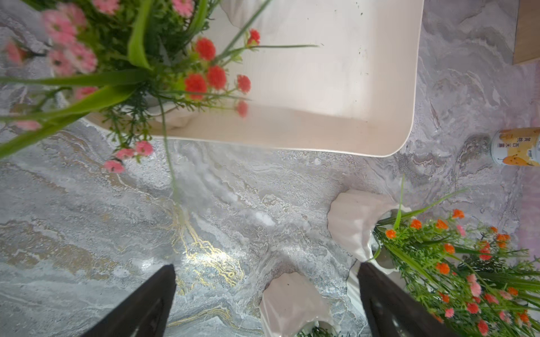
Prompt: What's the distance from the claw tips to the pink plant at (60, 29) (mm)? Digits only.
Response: 129

